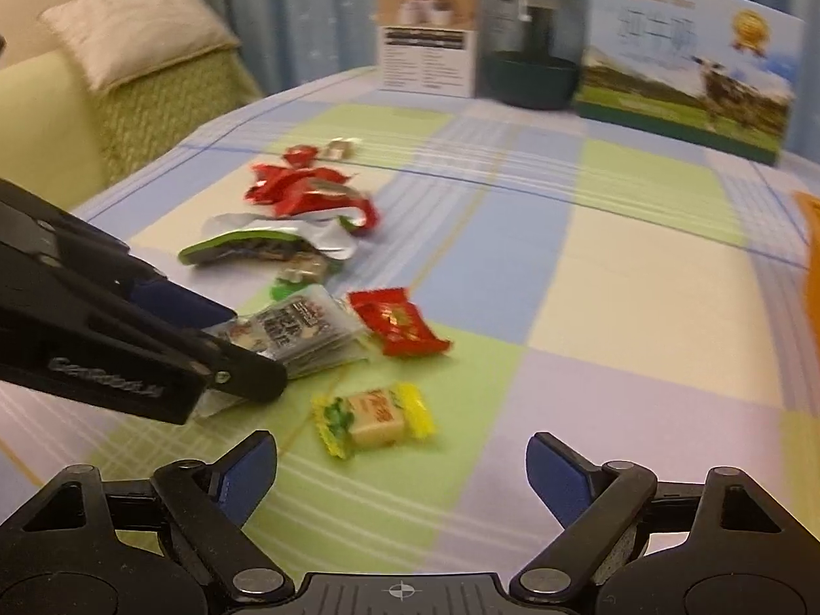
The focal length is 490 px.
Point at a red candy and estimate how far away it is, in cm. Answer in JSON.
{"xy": [386, 310], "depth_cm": 23.0}
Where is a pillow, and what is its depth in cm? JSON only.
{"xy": [131, 30], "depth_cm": 93.1}
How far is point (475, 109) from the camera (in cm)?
55.0
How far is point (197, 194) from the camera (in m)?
0.39
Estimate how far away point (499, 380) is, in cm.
21.9
